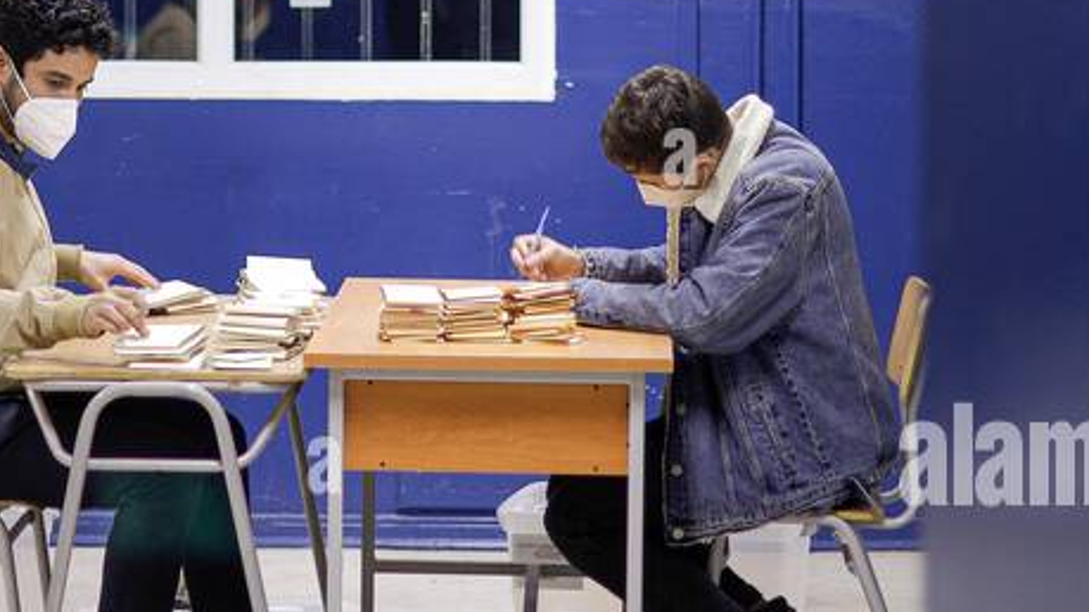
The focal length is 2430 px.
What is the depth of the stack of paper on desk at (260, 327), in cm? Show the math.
Edges: (213, 329), (316, 327)
Physical size ≈ 20.4 cm
Size in pixels = √((316 - 213)² + (329 - 327)²) = 103 px
Distance from the camera = focal length × physical size / size in pixels = 2430 × 20.4 / 103 = 481.3 cm
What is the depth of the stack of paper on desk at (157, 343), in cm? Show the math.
Edges: (113, 342), (210, 337)
Physical size ≈ 18.5 cm
Size in pixels = √((210 - 113)² + (342 - 337)²) = 97 px
Distance from the camera = focal length × physical size / size in pixels = 2430 × 18.5 / 97 = 463.5 cm
